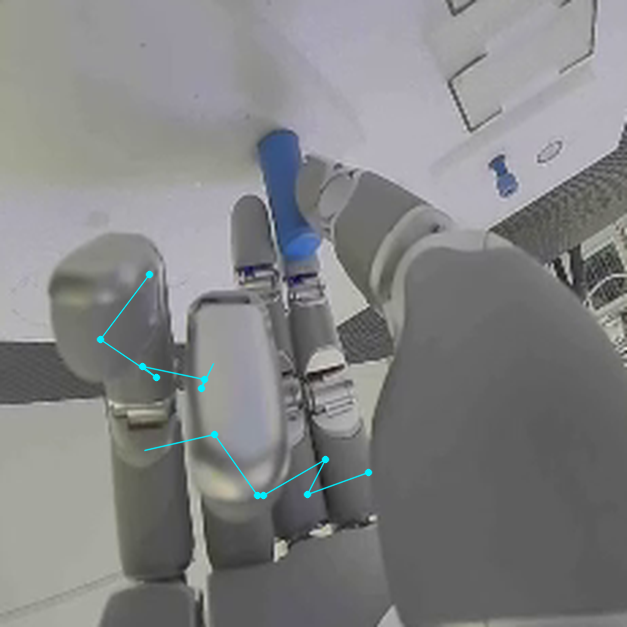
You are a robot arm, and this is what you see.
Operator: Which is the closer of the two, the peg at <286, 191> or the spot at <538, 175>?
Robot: the peg at <286, 191>
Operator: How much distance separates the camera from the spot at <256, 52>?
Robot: approximately 10.6cm
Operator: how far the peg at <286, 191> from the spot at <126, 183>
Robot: approximately 6.4cm
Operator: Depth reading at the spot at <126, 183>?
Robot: approximately 13.1cm
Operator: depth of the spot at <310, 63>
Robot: approximately 11.6cm
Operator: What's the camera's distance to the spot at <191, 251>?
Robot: approximately 18.9cm
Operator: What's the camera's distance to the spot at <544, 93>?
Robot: approximately 15.3cm
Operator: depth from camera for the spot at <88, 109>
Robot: approximately 10.0cm
